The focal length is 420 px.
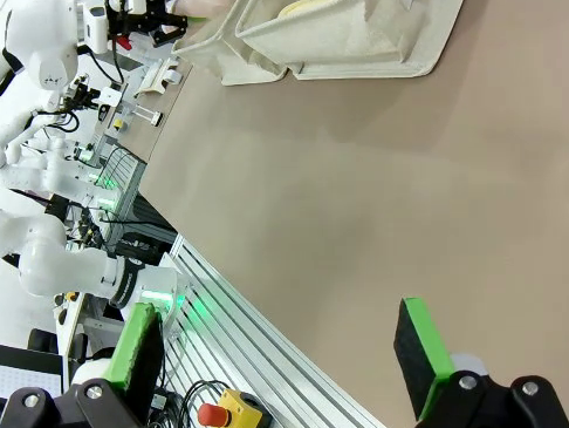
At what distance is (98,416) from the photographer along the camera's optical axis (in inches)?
3.20

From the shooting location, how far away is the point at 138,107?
214.4 centimetres

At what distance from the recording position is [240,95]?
0.814m

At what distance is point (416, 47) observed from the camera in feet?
1.304

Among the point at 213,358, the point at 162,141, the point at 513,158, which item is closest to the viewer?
the point at 513,158

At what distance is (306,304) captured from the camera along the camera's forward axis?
0.441 metres

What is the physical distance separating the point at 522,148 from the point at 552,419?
0.277 m

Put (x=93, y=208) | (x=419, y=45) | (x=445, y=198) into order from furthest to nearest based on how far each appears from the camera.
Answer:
(x=93, y=208), (x=419, y=45), (x=445, y=198)

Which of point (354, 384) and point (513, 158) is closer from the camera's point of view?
point (513, 158)

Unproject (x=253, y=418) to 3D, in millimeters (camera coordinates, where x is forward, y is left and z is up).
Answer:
(620, 50, -328)

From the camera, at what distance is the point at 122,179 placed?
7.017 ft

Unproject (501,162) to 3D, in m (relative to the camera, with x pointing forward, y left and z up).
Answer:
(0.309, -0.178, 0.042)

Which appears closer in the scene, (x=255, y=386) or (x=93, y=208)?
(x=255, y=386)

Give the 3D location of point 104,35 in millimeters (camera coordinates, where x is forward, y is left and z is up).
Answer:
(567, 278, 275)

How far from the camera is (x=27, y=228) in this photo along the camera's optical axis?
2.737 ft

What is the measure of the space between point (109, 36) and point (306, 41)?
35.1 cm

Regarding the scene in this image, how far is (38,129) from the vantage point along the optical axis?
182.2 centimetres

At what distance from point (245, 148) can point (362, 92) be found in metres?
0.265

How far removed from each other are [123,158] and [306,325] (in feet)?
6.983

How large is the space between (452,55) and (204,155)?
0.576 m

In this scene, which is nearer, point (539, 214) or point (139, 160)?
point (539, 214)

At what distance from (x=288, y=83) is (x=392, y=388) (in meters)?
0.495

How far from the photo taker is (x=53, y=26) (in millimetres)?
549
